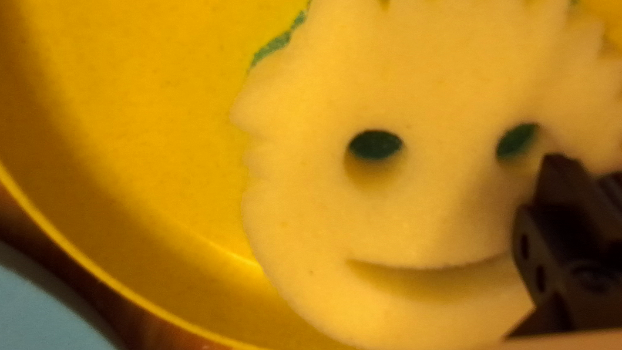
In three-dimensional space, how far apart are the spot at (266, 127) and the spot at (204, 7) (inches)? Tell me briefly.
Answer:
Estimated: 1.7 inches.
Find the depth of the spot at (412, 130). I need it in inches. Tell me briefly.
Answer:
Maybe 5.6 inches.
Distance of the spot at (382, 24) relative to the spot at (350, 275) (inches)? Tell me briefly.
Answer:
Around 2.4 inches.
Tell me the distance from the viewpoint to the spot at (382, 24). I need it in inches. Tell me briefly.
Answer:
It's 5.2 inches away.
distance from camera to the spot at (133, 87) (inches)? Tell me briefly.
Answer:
Roughly 6.6 inches.
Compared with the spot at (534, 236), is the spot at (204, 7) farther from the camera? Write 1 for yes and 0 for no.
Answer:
1
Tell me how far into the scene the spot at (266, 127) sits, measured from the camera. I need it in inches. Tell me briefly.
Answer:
Approximately 5.5 inches.
